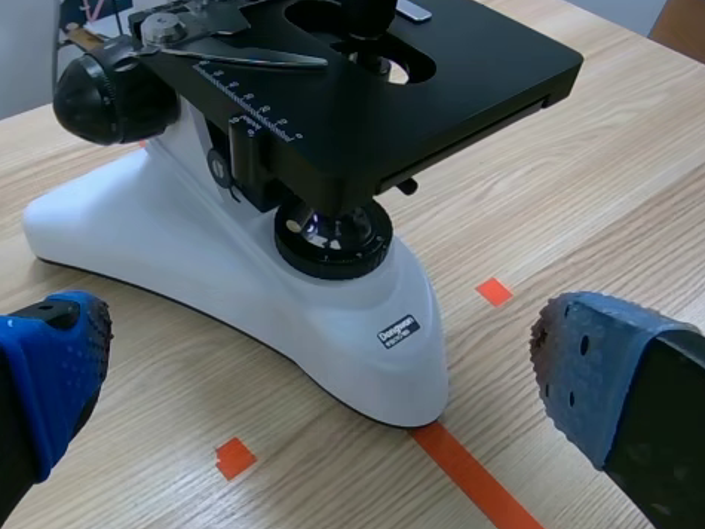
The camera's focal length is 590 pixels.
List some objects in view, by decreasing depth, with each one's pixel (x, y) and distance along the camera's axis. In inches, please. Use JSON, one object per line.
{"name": "orange tape square", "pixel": [493, 290], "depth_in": 15.8}
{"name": "orange tape strip", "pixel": [233, 458], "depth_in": 12.7}

